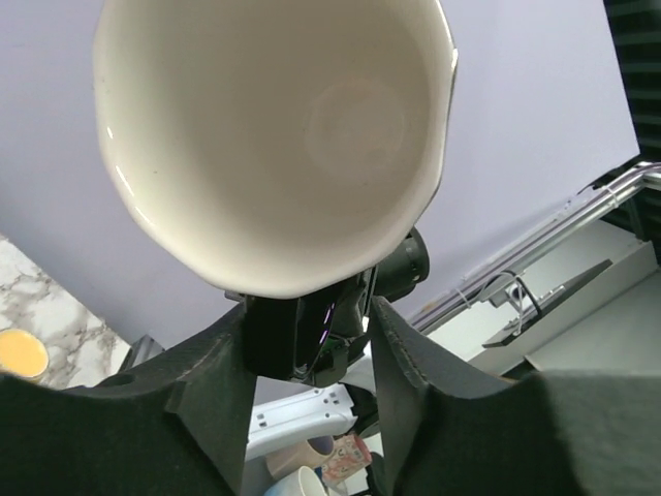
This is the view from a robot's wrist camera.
the spot at x=524, y=161 depth estimate (centimetres) ... 70
depth of the spot at x=74, y=244 (centimetres) ... 64
farthest of the spot at x=197, y=328 and the spot at x=586, y=358 ... spot at x=586, y=358
depth reading for the spot at x=617, y=137 (centimetres) ... 71
